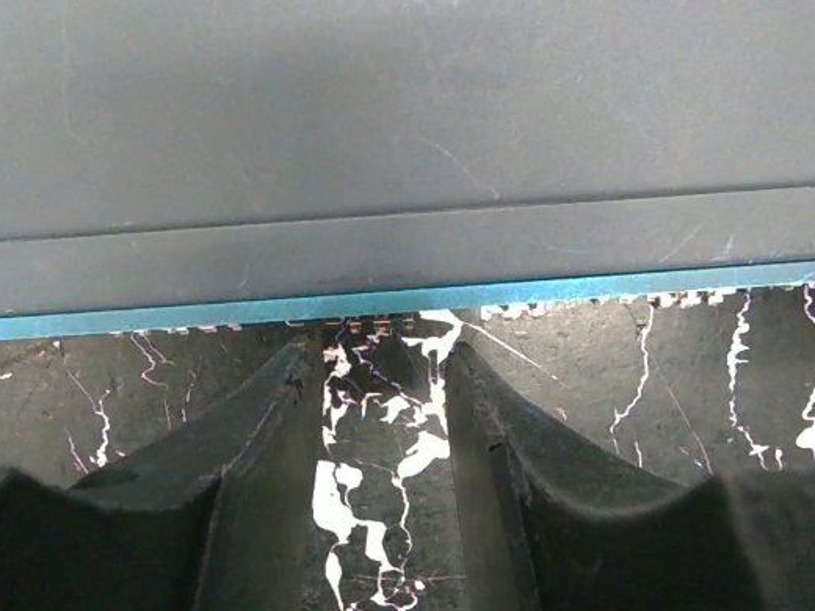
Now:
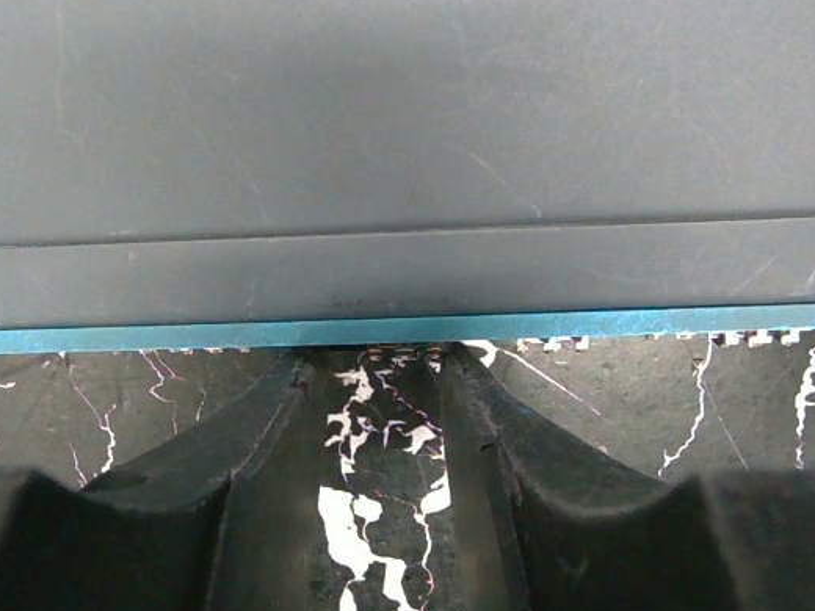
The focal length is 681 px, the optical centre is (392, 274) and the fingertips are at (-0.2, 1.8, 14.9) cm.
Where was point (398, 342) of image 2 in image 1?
[376, 314]
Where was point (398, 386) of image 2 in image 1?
[374, 360]
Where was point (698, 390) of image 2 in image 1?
[642, 353]
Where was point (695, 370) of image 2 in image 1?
[639, 335]
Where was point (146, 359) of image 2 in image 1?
[137, 345]
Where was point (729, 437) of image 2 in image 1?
[671, 395]
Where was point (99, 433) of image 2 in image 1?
[94, 417]
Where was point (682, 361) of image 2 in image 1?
[627, 327]
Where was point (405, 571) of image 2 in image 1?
[385, 532]
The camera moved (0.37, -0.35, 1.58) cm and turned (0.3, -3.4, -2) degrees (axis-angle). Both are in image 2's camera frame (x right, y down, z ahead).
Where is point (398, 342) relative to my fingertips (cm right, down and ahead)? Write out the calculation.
Match in image 1: (376, 314)
Lens distortion: small
Corrected for the turn = (376, 314) rotated by (-0.3, 3.4, 2) degrees = (415, 318)
Disparity in y = 318 − 342 = -24 px
Pixels from centre = 318 − 274 = 44 px
Depth = (focal length × move down − pixels from centre × move ahead) ÷ disparity = (681 × (-0.35) − 44 × 1.58) ÷ (-24) = (-238.35 − 69.52) ÷ (-24) = -307.87 ÷ (-24) = 12.8 cm
Right of the camera = (x − centre x) × depth ÷ focal length = (398 − 392) × 12.8 ÷ 681 = 0.1 cm
Down from the camera = (y − centre y) × depth ÷ focal length = (342 − 274) × 12.8 ÷ 681 = 1.3 cm
From the fingertips = (right, down, depth) − fingertips = (0.1, 1.3, 12.8) − (-0.2, 1.8, 14.9) = (0.3, -0.5, -2.1) cm
Is that point where the fingertips would close? no
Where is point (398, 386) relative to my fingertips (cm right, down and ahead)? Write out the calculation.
Match in image 1: (374, 360)
Lens distortion: small
Corrected for the turn = (374, 360) rotated by (-0.3, 3.4, 2) degrees = (411, 364)
Disparity in y = 364 − 386 = -22 px
Pixels from centre = 364 − 274 = 90 px
Depth = (focal length × move down − pixels from centre × move ahead) ÷ disparity = (681 × (-0.35) − 90 × 1.58) ÷ (-22) = (-238.35 − 142.2) ÷ (-22) = -380.55 ÷ (-22) = 17.3 cm
Right of the camera = (x − centre x) × depth ÷ focal length = (398 − 392) × 17.3 ÷ 681 = 0.2 cm
Down from the camera = (y − centre y) × depth ÷ focal length = (386 − 274) × 17.3 ÷ 681 = 2.8 cm
From the fingertips = (right, down, depth) − fingertips = (0.2, 2.8, 17.3) − (-0.2, 1.8, 14.9) = (0.4, 1.0, 2.4) cm
Is that point where the fingertips would close? no
